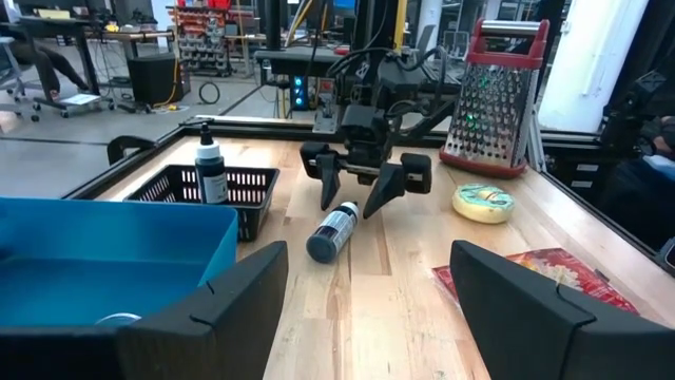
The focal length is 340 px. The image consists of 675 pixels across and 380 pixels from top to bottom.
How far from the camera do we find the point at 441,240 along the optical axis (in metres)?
0.426

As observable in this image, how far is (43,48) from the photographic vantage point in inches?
146.22

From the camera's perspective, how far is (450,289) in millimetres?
335

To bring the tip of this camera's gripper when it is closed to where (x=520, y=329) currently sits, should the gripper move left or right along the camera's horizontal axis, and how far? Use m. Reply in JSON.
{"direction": "right", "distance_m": 0.028}

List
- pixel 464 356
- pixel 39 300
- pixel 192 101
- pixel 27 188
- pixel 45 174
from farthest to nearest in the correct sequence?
pixel 192 101, pixel 45 174, pixel 27 188, pixel 39 300, pixel 464 356

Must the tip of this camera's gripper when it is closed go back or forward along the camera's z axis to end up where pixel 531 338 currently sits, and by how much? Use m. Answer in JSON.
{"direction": "back", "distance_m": 0.040}

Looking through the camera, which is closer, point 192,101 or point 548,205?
point 548,205

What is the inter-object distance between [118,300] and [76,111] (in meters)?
4.676

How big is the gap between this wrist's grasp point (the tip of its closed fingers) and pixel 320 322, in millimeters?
213

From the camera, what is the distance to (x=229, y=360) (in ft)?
0.209

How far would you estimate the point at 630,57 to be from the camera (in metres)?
2.920

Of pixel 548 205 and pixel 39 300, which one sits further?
pixel 548 205

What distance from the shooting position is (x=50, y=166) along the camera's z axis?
8.669ft

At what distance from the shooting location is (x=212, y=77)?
5.345 m

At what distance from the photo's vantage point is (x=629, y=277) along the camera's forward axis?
14.81 inches

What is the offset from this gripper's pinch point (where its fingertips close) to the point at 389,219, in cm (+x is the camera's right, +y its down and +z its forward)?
(5.7, 1.5, 35.7)

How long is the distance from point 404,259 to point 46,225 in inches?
14.61

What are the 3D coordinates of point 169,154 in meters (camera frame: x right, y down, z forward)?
(-0.319, -0.073, 0.633)

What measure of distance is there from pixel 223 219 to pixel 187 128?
0.493 metres

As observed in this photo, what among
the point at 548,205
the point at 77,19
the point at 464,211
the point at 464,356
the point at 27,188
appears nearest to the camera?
the point at 464,356

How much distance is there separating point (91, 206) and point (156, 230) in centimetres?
6.5

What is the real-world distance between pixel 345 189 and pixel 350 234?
13.2 cm

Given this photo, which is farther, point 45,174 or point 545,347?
point 45,174

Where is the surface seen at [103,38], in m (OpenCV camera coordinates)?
(-2.735, -1.793, 3.905)

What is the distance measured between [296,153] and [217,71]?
5.155m

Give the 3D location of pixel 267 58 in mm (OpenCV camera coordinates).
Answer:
(-232, -429, 1082)

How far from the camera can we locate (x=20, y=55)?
3.563 metres
